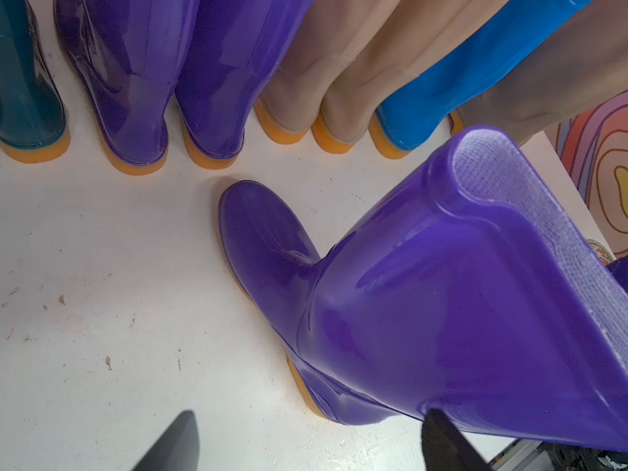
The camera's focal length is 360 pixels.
For the TCP to aim directly at the purple boot near (127, 9), the required in-plane correction is 3.8 inches to the left and 3.9 inches up.
Depth-wise, along the approach, the purple boot near (127, 9) lies in front of the fingers by 6.1 inches.
